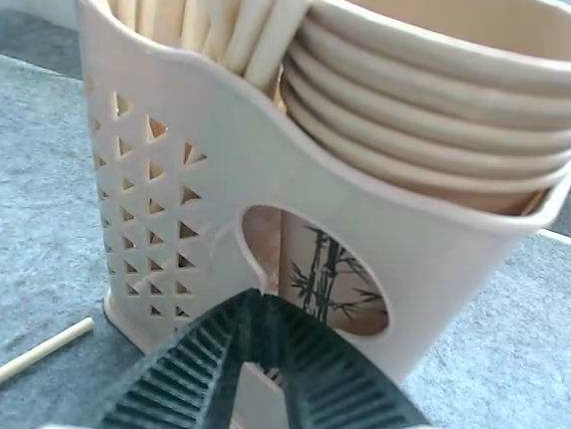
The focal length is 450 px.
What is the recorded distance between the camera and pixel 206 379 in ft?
0.28

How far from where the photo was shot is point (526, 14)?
11.8 centimetres

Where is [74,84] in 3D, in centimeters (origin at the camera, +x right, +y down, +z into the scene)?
(-18.0, -11.1, 38.5)

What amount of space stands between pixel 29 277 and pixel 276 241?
16.5cm

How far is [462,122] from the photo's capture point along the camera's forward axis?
0.246 ft

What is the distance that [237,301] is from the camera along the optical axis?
0.363 feet

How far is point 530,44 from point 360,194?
7.0 centimetres

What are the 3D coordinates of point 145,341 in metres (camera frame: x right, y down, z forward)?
(-0.066, 0.061, 0.214)

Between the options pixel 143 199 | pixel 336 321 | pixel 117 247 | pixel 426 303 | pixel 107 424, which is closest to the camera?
pixel 107 424

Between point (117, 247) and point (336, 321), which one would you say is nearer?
point (336, 321)

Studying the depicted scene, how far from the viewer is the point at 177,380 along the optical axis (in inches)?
3.27

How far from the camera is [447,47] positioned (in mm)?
69

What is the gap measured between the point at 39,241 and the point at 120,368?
95 mm

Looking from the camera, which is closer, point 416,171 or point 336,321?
point 416,171

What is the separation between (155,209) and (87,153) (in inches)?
7.61

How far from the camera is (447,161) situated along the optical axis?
0.260ft

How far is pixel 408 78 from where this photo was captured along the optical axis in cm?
7.4
